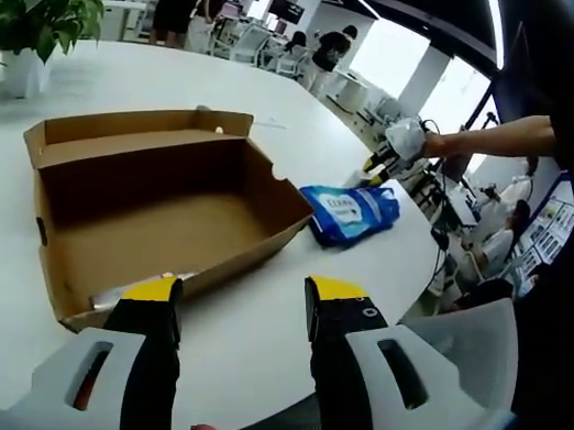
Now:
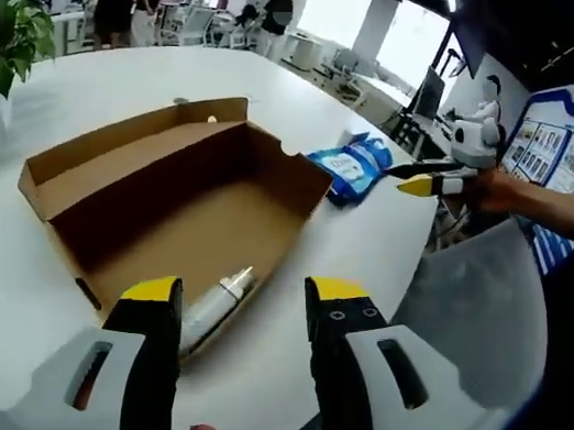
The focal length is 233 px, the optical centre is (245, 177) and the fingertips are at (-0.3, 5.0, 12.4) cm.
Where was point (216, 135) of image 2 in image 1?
[212, 142]
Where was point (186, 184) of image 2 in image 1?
[173, 180]
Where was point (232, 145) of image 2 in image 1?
[226, 156]
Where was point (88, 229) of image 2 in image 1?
[70, 191]
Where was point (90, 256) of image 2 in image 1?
[64, 217]
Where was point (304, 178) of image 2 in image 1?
[285, 204]
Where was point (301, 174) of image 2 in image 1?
[284, 200]
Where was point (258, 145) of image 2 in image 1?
[250, 163]
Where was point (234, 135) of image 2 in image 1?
[230, 147]
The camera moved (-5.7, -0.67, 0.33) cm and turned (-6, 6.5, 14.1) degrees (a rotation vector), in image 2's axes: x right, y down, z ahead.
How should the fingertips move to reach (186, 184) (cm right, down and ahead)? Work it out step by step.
Match in image 1: (173, 180)
Lens distortion: small
With the camera's turn undone = (173, 180) rotated by (6, -6.5, -14.1) degrees = (143, 177)
Disparity in x = 143 − 186 = -43 px
Pixels from centre = 143 − 245 = -102 px
Depth = (focal length × move right − pixels from centre × move ahead) ÷ disparity = (233 × (-5.7) − (-102) × 0.33) ÷ (-43) = (-1328.1 − (-33.66)) ÷ (-43) = -1294.44 ÷ (-43) = 30.1 cm
Right of the camera ≈ -7.9 cm
Down from the camera ≈ 0.9 cm
From the fingertips = (right, down, depth) − fingertips = (-7.9, 0.9, 30.1) − (-0.3, 5.0, 12.4) = (-7.6, -4.1, 17.7) cm
Would closing now pinch that exact spot? no
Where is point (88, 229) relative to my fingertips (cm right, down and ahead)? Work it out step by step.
Match in image 1: (70, 191)
Lens distortion: too large to triangulate
Estimated depth ≈ 18.4 cm
Right of the camera ≈ -15.3 cm
Down from the camera ≈ 5.0 cm
From the fingertips = (right, down, depth) − fingertips = (-15.3, 5.0, 18.4) − (-0.3, 5.0, 12.4) = (-15.0, 0.0, 6.0) cm
Would closing now pinch that exact spot? no
